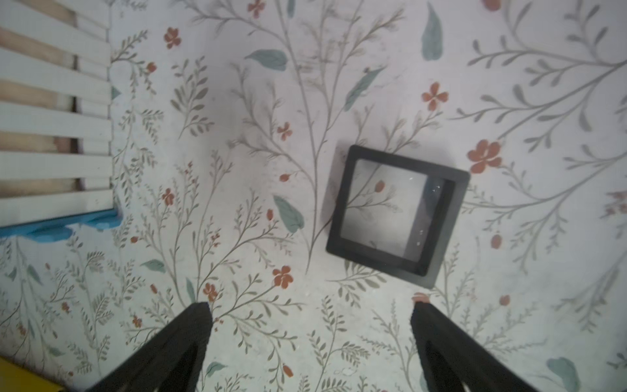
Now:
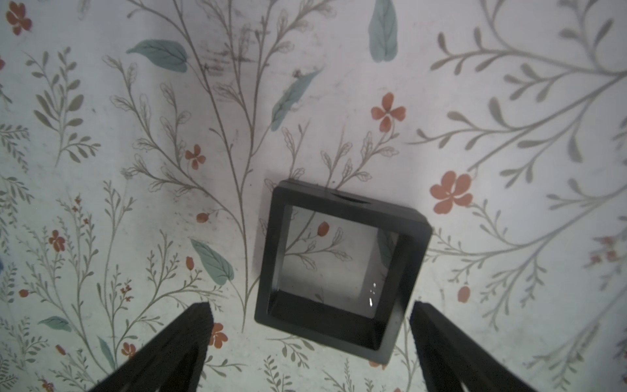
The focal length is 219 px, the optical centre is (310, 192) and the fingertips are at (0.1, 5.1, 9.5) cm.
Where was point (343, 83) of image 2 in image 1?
[401, 76]
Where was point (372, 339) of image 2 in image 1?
[420, 270]
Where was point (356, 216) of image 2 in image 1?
[412, 166]
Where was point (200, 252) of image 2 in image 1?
[279, 205]
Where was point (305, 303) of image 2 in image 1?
[363, 246]
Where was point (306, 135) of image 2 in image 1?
[370, 114]
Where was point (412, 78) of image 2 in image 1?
[453, 72]
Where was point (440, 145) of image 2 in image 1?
[475, 119]
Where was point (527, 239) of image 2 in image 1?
[549, 194]
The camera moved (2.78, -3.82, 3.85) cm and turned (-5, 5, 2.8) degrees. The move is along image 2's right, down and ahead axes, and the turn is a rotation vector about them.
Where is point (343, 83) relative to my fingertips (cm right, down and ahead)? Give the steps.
In image 1: (401, 76)
Lens distortion: small
Without the rotation = (401, 76) rotated by (5, -5, -2.8) degrees = (377, 50)
Parallax in x = 377 − 343 = 34 px
Pixels from centre = 377 − 310 = 67 px
Depth = (focal length × move right − pixels from centre × move ahead) ÷ parallax = (219 × 2.78 − 67 × 3.85) ÷ 34 = (608.82 − 257.95) ÷ 34 = 350.87 ÷ 34 = 10.3 cm
Right of the camera ≈ 1.5 cm
Down from the camera ≈ -4.8 cm
Offset = (right, down, depth) − fingertips = (1.5, -4.8, 10.3) − (0.1, 5.1, 9.5) = (1.4, -9.9, 0.8) cm
Would the fingertips close on that exact spot? no
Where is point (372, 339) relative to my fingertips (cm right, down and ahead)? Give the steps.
In image 1: (420, 270)
Lens distortion: small
Without the rotation = (420, 270) rotated by (5, -5, -2.8) degrees = (398, 242)
Parallax in y = 242 − 339 = -97 px
Pixels from centre = 242 − 192 = 50 px
Depth = (focal length × move down − pixels from centre × move ahead) ÷ parallax = (219 × (-3.82) − 50 × 3.85) ÷ (-97) = (-836.58 − 192.5) ÷ (-97) = -1029.08 ÷ (-97) = 10.6 cm
Right of the camera ≈ 3.0 cm
Down from the camera ≈ 6.7 cm
Offset = (right, down, depth) − fingertips = (3.0, 6.7, 10.6) − (0.1, 5.1, 9.5) = (2.9, 1.6, 1.1) cm
Would the fingertips close on that exact spot? no
